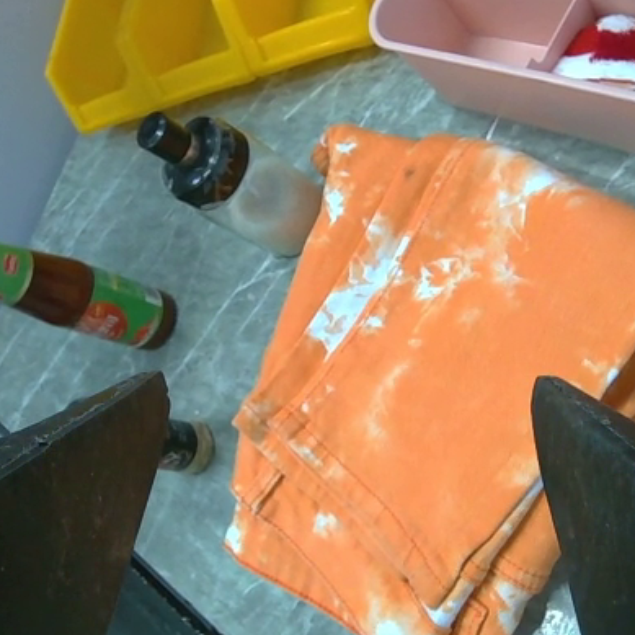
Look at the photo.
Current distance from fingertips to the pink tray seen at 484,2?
I'd put it at 33.9 centimeters.
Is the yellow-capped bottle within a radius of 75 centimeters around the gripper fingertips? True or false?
True
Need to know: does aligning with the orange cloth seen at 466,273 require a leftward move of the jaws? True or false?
False
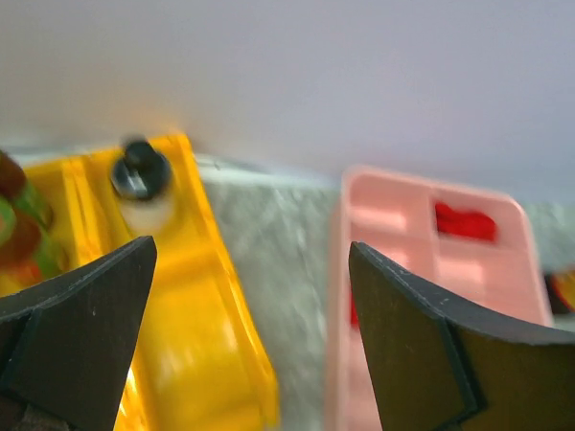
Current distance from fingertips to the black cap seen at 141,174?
I'd put it at 22.4 centimeters.
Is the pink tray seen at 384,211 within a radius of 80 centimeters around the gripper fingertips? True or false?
True
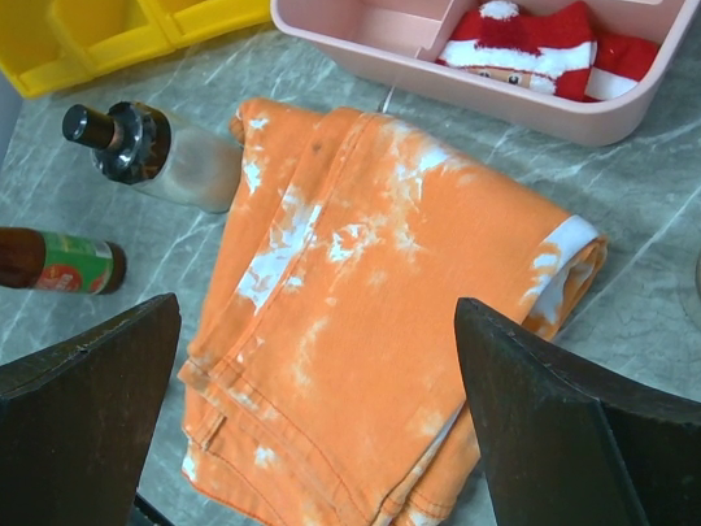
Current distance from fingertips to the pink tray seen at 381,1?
I'd put it at 30.3 centimeters.
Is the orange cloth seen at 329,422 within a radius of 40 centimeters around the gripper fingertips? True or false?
True
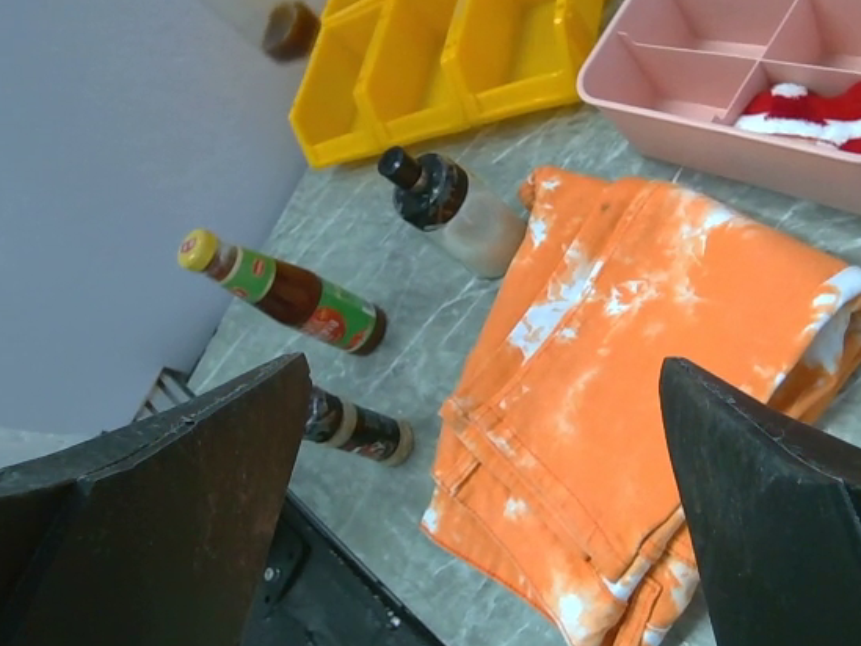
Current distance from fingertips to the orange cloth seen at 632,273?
I'd put it at 28.9 centimeters.
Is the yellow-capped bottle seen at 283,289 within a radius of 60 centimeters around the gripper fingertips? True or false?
True
